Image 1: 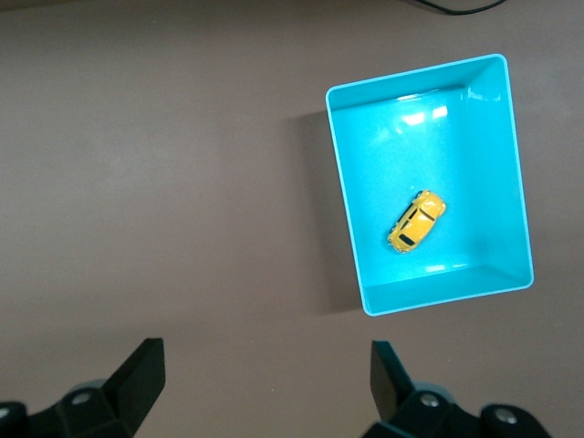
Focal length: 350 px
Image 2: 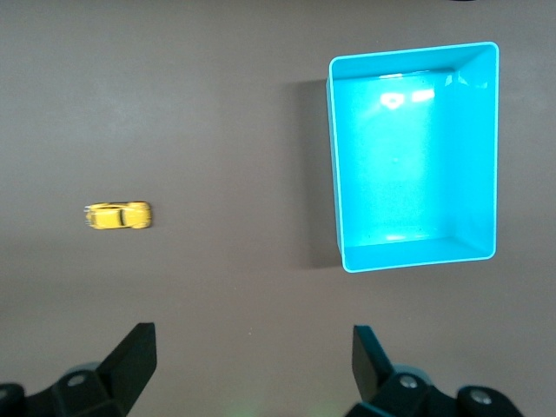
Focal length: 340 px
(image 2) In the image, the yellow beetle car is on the left.
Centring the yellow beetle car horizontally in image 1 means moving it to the left.
